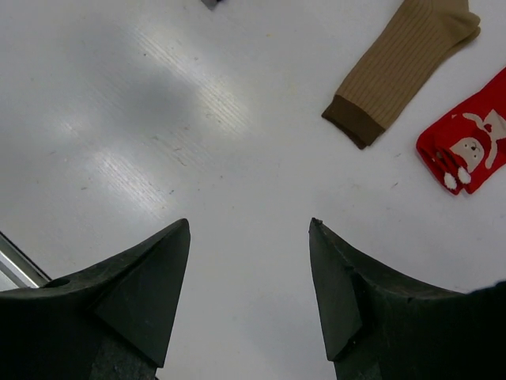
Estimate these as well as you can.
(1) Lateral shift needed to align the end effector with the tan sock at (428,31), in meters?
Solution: Around 0.205 meters right.
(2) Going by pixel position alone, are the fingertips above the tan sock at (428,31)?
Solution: No.
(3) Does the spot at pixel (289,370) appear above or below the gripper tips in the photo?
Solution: The spot at pixel (289,370) appears below the gripper tips in the photo.
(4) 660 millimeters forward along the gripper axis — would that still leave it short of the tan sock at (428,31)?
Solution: No
